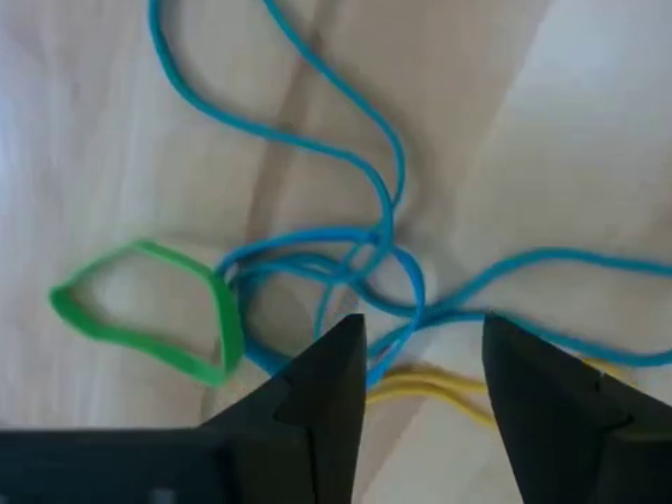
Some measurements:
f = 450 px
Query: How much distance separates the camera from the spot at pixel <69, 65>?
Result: about 12.4 centimeters
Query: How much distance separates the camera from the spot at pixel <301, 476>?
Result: about 5.4 centimeters
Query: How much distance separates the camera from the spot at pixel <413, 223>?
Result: about 12.4 centimeters
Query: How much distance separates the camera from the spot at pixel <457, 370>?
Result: about 14.2 centimeters
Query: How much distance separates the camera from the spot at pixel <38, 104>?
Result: about 13.1 centimeters
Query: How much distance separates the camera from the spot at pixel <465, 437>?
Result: about 15.3 centimeters
